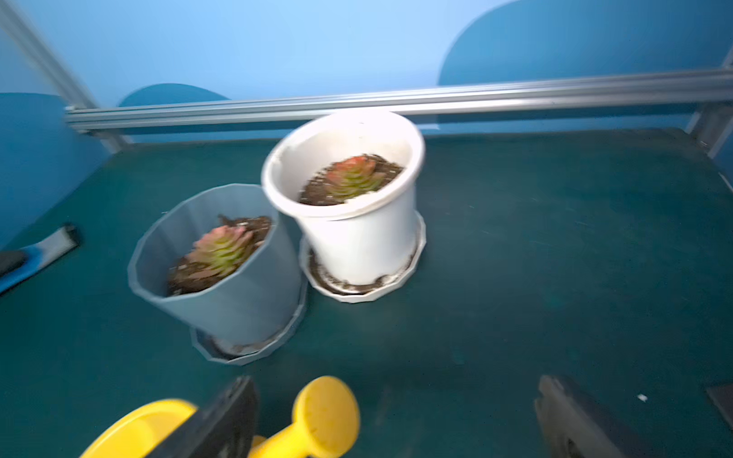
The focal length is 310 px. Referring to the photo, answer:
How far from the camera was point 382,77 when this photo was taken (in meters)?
0.524

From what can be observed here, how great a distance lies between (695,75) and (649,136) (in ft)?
0.336

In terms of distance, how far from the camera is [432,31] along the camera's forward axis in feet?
1.495

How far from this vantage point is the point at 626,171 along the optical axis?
0.436m

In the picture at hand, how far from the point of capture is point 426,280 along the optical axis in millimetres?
385

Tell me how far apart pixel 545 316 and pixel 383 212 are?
213 millimetres

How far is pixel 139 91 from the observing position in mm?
714

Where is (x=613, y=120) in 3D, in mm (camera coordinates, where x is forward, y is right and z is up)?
(490, 424, 172)

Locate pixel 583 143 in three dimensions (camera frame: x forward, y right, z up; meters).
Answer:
(0.495, 0.372, 0.136)

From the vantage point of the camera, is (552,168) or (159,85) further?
(159,85)

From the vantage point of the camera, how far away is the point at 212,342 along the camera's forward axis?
1.236 ft

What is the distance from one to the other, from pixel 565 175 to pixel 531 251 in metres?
0.162

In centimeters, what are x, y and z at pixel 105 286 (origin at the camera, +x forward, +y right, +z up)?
(48.8, -38.9, -8.1)

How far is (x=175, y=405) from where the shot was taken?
0.226 metres

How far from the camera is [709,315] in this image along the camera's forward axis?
0.289 m

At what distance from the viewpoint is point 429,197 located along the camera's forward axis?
1.588 feet

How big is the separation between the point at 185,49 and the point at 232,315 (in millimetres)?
546

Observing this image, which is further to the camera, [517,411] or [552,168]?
[552,168]

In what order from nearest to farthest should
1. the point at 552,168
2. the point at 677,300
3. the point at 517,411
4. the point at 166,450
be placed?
the point at 166,450 → the point at 517,411 → the point at 677,300 → the point at 552,168

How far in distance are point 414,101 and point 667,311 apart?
1.415 ft

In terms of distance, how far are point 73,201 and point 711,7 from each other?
1102mm

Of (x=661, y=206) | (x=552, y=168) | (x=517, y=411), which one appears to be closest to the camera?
(x=517, y=411)

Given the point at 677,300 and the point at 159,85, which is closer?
the point at 677,300
